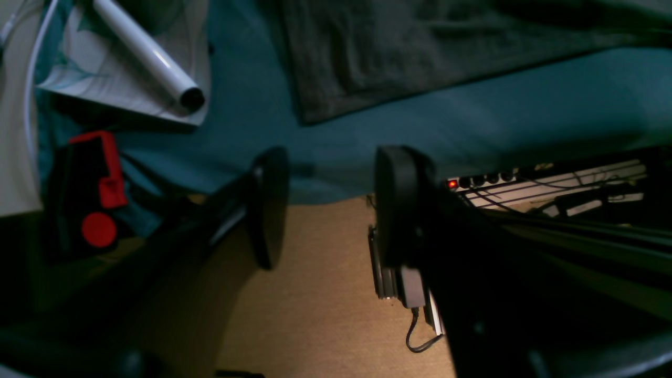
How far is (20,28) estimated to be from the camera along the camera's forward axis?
0.212 metres

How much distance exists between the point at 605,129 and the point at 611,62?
4.3 cm

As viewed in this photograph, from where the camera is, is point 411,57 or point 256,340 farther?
point 256,340

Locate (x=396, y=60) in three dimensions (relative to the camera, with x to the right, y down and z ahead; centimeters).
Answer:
(3.7, -8.9, 19.2)

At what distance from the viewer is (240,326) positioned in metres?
0.964

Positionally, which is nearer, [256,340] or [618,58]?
[618,58]

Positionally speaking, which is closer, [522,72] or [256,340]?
[522,72]

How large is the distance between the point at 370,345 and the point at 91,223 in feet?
3.031

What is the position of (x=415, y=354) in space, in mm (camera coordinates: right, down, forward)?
(239, 530, 924)

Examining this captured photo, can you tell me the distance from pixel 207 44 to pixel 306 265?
2.715 feet

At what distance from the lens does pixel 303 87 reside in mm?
197

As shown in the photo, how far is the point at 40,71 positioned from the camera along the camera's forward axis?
20.3cm

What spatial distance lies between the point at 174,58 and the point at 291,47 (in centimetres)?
8.4

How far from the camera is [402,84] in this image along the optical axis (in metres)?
0.192

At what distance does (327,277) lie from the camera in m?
0.943

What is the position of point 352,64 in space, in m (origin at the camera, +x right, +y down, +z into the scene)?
(0.007, -0.087, 0.194)

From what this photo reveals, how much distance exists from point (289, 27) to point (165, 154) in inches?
5.00

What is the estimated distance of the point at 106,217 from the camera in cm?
19.8

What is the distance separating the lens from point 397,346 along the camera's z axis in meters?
0.928

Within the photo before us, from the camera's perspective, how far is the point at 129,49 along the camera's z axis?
203mm

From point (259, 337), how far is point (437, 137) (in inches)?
38.96
